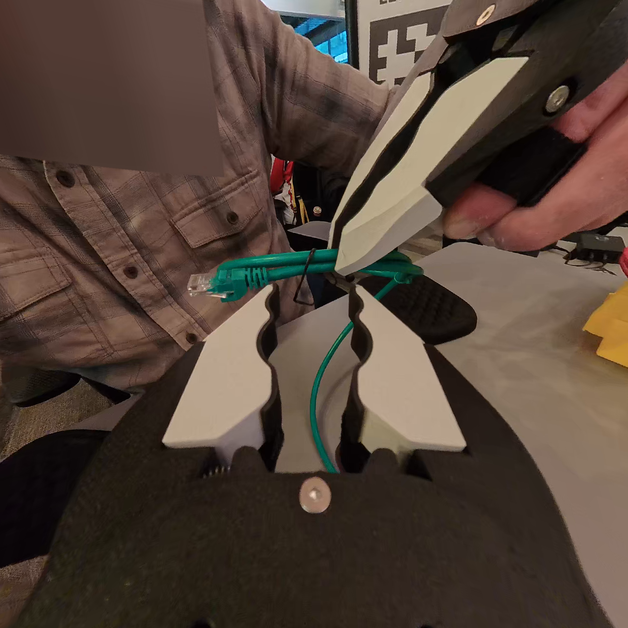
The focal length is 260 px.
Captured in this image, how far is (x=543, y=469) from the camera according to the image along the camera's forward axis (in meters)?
0.205

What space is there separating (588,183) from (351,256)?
8.3cm

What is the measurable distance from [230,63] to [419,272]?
0.994 ft

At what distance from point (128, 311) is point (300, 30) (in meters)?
6.283

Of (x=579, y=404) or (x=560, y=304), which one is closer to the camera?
(x=579, y=404)

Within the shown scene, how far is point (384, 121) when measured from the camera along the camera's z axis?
136 mm

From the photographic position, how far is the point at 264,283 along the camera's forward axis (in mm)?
135

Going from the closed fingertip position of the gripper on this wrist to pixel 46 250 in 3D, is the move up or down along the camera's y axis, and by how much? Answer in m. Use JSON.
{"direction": "up", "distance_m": 0.040}

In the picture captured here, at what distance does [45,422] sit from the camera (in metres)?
1.220

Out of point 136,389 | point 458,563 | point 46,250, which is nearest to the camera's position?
point 458,563

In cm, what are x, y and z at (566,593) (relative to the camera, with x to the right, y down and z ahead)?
(4.0, 4.5, 4.2)

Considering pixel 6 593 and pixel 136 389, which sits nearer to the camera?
pixel 6 593

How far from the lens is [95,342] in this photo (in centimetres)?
25.6

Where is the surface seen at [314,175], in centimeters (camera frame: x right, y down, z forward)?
(0.5, -79.9, 151.6)

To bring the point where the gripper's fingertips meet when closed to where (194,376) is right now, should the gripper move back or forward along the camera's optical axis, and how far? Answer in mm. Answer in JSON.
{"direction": "back", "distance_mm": 73}

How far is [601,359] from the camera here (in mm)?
285

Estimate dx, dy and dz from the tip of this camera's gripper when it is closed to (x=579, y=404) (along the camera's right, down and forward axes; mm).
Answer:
(246, 99, 93)

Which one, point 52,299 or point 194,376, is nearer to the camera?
point 194,376

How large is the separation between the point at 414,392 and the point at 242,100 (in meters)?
0.360

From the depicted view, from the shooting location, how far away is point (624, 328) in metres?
0.255

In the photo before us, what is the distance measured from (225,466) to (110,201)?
0.941ft

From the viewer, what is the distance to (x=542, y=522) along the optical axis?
0.163ft

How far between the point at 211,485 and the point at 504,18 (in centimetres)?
15.5

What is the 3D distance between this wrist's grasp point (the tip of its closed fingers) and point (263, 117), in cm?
29.7

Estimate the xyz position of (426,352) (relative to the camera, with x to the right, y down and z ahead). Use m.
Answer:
(0.038, 0.013, 0.089)

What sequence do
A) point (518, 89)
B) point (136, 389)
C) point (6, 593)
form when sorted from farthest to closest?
point (136, 389) > point (6, 593) > point (518, 89)

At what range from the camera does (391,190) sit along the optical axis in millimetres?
105
